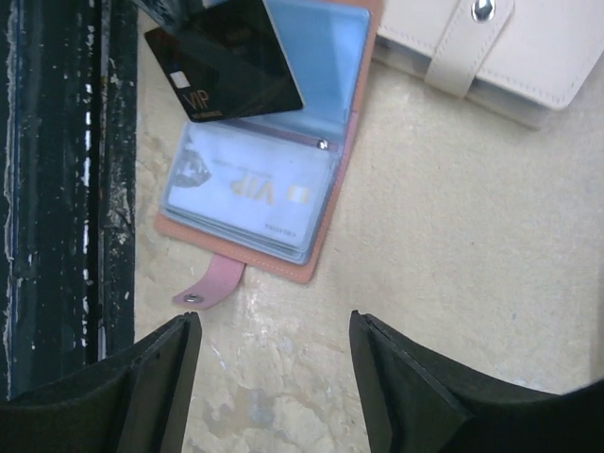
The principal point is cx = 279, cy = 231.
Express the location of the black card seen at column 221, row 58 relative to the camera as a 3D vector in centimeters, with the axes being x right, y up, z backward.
(-2.8, 8.2, -19.5)
